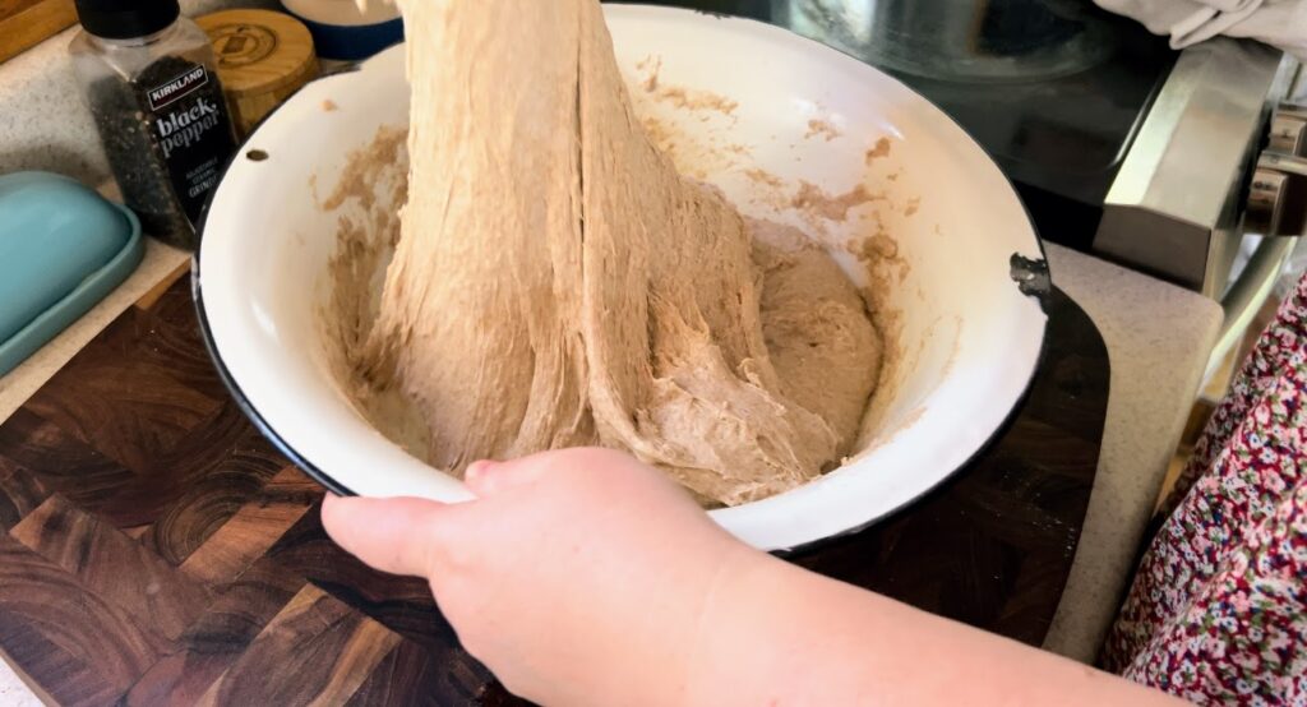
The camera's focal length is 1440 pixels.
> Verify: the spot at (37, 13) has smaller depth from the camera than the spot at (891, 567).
No.
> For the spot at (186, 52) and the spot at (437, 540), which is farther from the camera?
spot at (186, 52)
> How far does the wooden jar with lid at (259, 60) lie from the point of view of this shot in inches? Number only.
32.6
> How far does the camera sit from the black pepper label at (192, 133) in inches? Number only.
30.9
